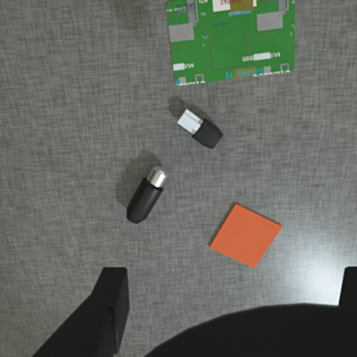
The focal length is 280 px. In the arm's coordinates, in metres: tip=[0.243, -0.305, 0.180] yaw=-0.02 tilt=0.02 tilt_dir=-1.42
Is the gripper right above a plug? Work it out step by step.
Plug: pixel (147, 195)
Spot straight below the gripper: (207, 190)
Gap right in the picture ≈ -0.047 m
Gap up in the picture ≈ 0.003 m
Picture right, in the arm's axes = (cos(yaw), sin(yaw)) = (cos(-0.02), sin(-0.02)) = (1.000, -0.020)
Picture up, in the arm's axes = (-sin(yaw), cos(yaw)) = (0.020, 1.000)
Move = gap right × picture right + gap up × picture up = -0.047 × (1.000, -0.020) + 0.003 × (0.020, 1.000) = (-0.047, 0.004) m
New position = tip + move = (0.243, -0.305) + (-0.047, 0.004) = (0.196, -0.301) m
Length of the move = √((-0.047)² + 0.004²) = 0.047 m
Lined up (within 0.02 m)? 0.047 ≥ 0.02, so no
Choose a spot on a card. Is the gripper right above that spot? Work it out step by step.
Card: pixel (231, 39)
Spot straight below the gripper: (207, 190)
Gap right in the picture ≈ 0.014 m
Gap up in the picture ≈ 0.111 m
Picture right, in the arm's axes = (cos(yaw), sin(yaw)) = (cos(-0.02), sin(-0.02)) = (1.000, -0.020)
Picture up, in the arm's axes = (-sin(yaw), cos(yaw)) = (0.020, 1.000)
Move = gap right × picture right + gap up × picture up = 0.014 × (1.000, -0.020) + 0.111 × (0.020, 1.000) = (0.016, 0.111) m
New position = tip + move = (0.243, -0.305) + (0.016, 0.111) = (0.259, -0.194) m
Length of the move = √(0.016² + 0.111²) = 0.112 m
Lined up (within 0.02 m)? 0.112 ≥ 0.02, so no
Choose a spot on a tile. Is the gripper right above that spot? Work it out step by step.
Tile: pixel (245, 236)
Spot straight below the gripper: (207, 190)
Gap right in the picture ≈ 0.033 m
Gap up in the picture ≈ -0.040 m
Picture right, in the arm's axes = (cos(yaw), sin(yaw)) = (cos(-0.02), sin(-0.02)) = (1.000, -0.020)
Picture up, in the arm's axes = (-sin(yaw), cos(yaw)) = (0.020, 1.000)
Move = gap right × picture right + gap up × picture up = 0.033 × (1.000, -0.020) + (-0.040) × (0.020, 1.000) = (0.032, -0.041) m
New position = tip + move = (0.243, -0.305) + (0.032, -0.041) = (0.275, -0.346) m
Length of the move = √(0.032² + (-0.041)²) = 0.052 m
Lined up (within 0.02 m)? 0.052 ≥ 0.02, so no
